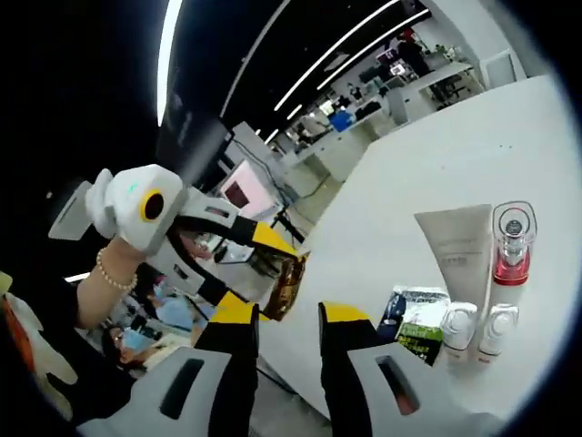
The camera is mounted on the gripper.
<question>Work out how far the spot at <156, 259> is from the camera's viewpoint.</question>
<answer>0.153 m</answer>
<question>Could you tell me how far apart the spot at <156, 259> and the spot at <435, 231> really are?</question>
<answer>0.237 m</answer>
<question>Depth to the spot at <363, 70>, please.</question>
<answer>3.660 m</answer>
